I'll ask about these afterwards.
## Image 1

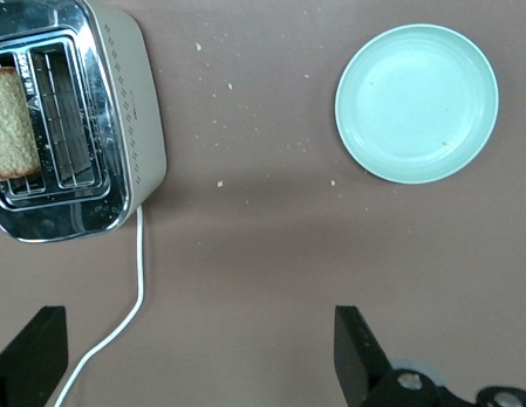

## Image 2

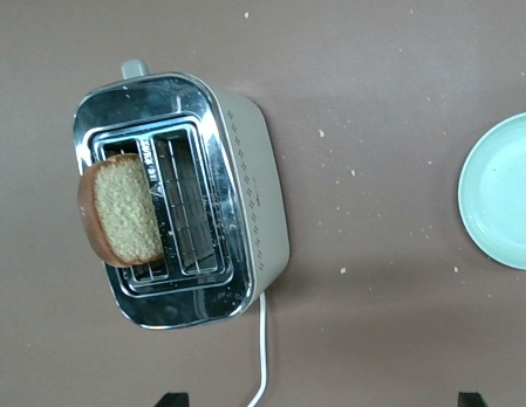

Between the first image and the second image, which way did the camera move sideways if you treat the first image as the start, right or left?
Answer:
left
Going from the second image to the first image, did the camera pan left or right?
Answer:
right
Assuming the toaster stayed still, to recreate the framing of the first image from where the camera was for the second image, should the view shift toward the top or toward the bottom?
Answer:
toward the bottom
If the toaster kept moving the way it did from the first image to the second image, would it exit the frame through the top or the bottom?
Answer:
the bottom
